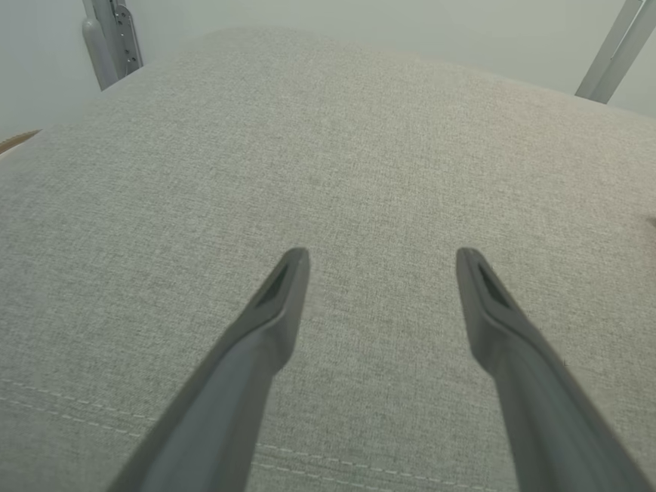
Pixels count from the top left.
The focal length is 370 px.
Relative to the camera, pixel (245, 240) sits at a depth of 8.3 inches.
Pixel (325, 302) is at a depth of 7.5 inches.
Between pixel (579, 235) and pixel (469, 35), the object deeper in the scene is pixel (469, 35).
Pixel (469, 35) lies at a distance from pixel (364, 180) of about 24.0 inches.
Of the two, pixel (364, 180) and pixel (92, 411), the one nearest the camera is pixel (92, 411).
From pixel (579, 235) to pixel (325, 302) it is 7.0 inches.
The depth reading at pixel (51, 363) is 6.8 inches.
